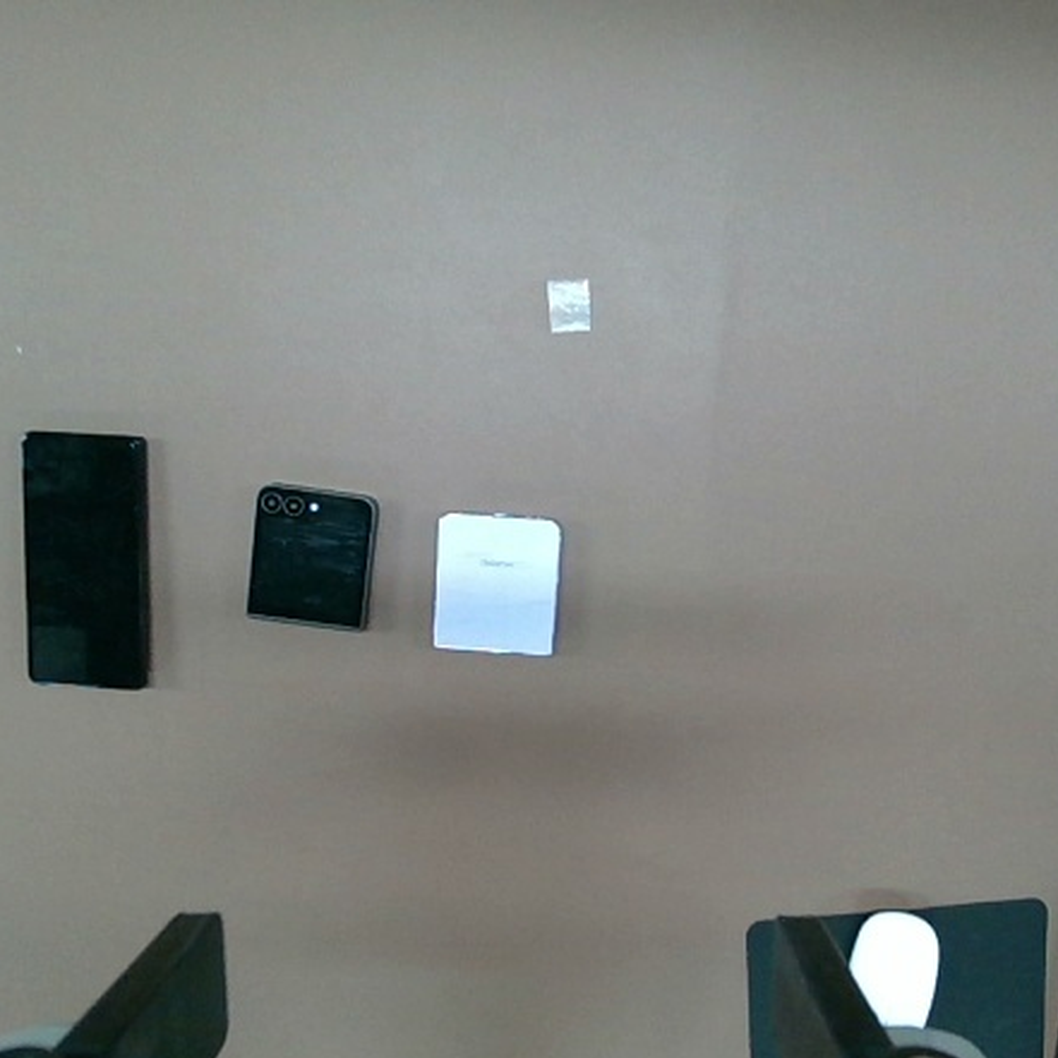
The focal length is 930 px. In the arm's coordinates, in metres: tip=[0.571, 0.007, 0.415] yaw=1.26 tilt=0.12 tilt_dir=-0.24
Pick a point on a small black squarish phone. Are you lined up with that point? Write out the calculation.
Small black squarish phone: at (315, 538)
Where the gripper would land: (536, 546)
Gap right in the picture ≈ -0.135 m
Gap up in the picture ≈ 0.009 m
Picture right, in the arm's axes = (cos(yaw), sin(yaw)) = (cos(1.26), sin(1.26)) = (0.306, 0.952)
Picture up, in the arm's axes = (-sin(yaw), cos(yaw)) = (-0.952, 0.306)
Move = gap right × picture right + gap up × picture up = -0.135 × (0.306, 0.952) + 0.009 × (-0.952, 0.306) = (-0.050, -0.126) m
New position = tip + move = (0.571, 0.007) + (-0.050, -0.126) = (0.521, -0.119) m
Length of the move = √((-0.050)² + (-0.126)²) = 0.136 m
Lined up (within 0.02 m)? 0.136 ≥ 0.02, so no
